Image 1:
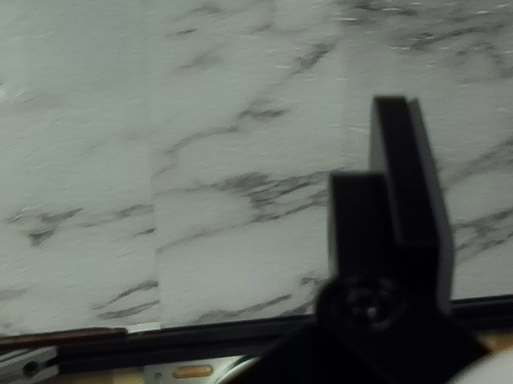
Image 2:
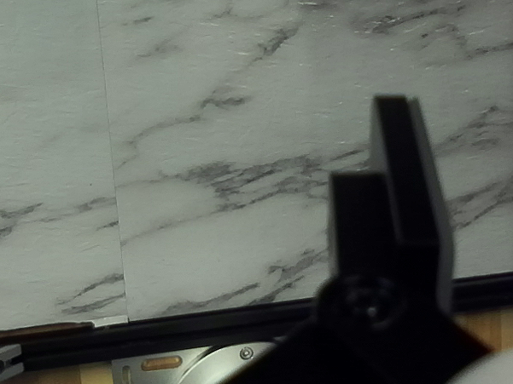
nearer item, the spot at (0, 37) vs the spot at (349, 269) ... spot at (349, 269)
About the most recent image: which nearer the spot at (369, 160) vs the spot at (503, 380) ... spot at (503, 380)
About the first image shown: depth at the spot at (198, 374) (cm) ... 64.1
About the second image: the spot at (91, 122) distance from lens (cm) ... 60.9
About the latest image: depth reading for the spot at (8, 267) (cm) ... 61.7
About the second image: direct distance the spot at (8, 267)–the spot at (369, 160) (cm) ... 26.0
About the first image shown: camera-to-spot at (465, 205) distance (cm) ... 64.5
